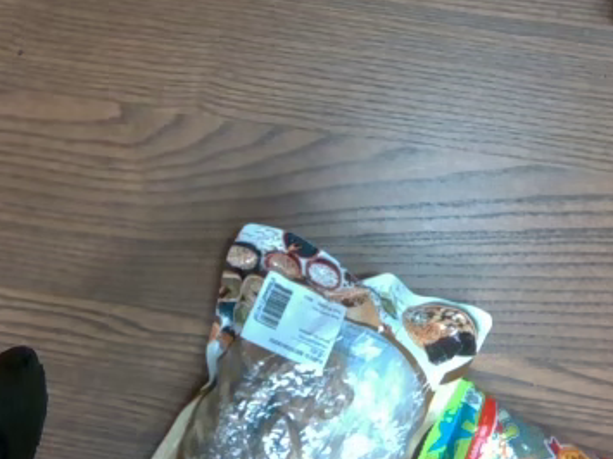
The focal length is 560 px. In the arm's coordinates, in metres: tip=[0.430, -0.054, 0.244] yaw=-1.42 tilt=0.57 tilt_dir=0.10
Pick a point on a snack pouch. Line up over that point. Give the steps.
Snack pouch: pixel (342, 352)
Where the gripper would land: (318, 286)
Error right in the image ≈ 0.013 m
Error up in the image ≈ -0.035 m
Image right, in the arm's axes = (cos(yaw), sin(yaw)) = (cos(-1.42), sin(-1.42)) = (0.150, -0.989)
Image up, in the arm's axes = (-sin(yaw), cos(yaw)) = (0.989, 0.150)
Move = error right · image right + error up · image up = 0.013 · (0.150, -0.989) + (-0.035) · (0.989, 0.150) = (-0.033, -0.018) m
New position = tip + move = (0.430, -0.054) + (-0.033, -0.018) = (0.397, -0.072) m
Length of the move = √((-0.033)² + (-0.018)²) = 0.038 m
Lined up already (within 0.02 m)? 0.038 ≥ 0.02, so no
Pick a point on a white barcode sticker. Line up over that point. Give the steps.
White barcode sticker: pixel (292, 325)
Where the gripper would land: (318, 286)
Error right in the image ≈ -0.014 m
Error up in the image ≈ -0.021 m
Image right, in the arm's axes = (cos(yaw), sin(yaw)) = (cos(-1.42), sin(-1.42)) = (0.150, -0.989)
Image up, in the arm's axes = (-sin(yaw), cos(yaw)) = (0.989, 0.150)
Move = error right · image right + error up · image up = -0.014 · (0.150, -0.989) + (-0.021) · (0.989, 0.150) = (-0.023, 0.011) m
New position = tip + move = (0.430, -0.054) + (-0.023, 0.011) = (0.407, -0.043) m
Length of the move = √((-0.023)² + 0.011²) = 0.025 m
Lined up already (within 0.02 m)? 0.025 ≥ 0.02, so no
